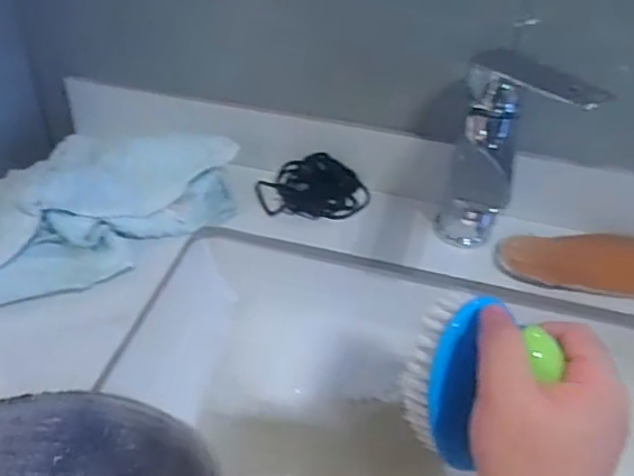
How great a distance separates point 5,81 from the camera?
0.592 m

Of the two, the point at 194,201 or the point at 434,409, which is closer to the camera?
the point at 434,409

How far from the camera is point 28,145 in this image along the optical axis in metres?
0.635

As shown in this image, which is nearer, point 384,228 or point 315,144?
point 384,228

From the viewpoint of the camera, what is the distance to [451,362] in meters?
0.365

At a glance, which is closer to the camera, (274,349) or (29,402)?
(29,402)

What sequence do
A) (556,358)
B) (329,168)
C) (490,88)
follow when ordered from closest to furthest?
(556,358) → (490,88) → (329,168)

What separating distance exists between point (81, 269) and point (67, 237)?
0.090 ft

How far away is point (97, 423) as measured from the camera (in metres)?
0.391

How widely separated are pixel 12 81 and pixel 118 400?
35.9 cm

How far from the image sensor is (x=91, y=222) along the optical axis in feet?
1.629

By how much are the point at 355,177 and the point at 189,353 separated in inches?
8.44

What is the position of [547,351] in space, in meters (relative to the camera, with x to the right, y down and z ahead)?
(0.120, 0.060, 0.342)

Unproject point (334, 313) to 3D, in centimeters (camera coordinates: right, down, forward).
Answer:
(1.6, 6.9, 58.3)

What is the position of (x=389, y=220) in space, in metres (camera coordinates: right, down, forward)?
(0.064, -0.015, 0.565)

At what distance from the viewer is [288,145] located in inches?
25.20

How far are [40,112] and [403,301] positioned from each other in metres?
0.405

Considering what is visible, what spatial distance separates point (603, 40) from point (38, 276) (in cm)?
71.0

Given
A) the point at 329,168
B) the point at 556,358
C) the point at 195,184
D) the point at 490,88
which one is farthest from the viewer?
the point at 329,168

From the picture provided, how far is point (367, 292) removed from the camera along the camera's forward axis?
23.08 inches

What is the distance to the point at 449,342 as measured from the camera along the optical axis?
1.200 feet

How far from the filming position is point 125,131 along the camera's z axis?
63.7 cm

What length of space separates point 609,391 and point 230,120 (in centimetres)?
43.5
